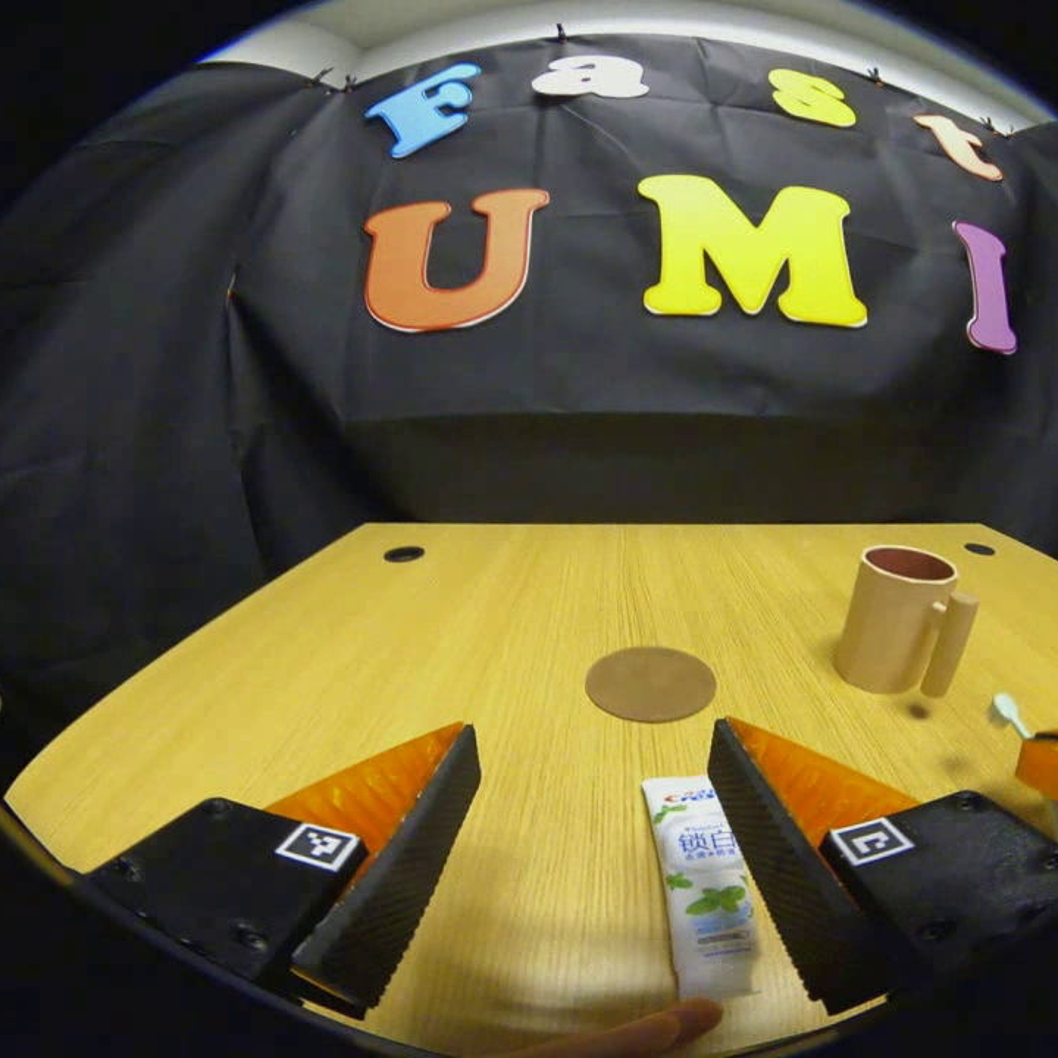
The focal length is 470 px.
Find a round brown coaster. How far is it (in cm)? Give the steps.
Position in the image: (648, 684)
Edges: (585, 684), (716, 684)
Apparent span = 716 - 585 = 131 px
Actual span ~ 8.7 cm
Depth = focal length * actual span / apparent span = 470 * 8.7 / 131 = 31.2 cm
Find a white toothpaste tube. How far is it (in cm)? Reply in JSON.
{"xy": [701, 882], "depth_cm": 13.8}
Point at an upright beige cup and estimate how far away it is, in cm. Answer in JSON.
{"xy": [898, 619], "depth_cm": 25.2}
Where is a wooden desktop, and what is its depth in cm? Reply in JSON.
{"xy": [487, 617], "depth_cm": 39.0}
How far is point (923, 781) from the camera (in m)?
0.181
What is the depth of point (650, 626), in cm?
37.6
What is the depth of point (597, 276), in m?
0.547
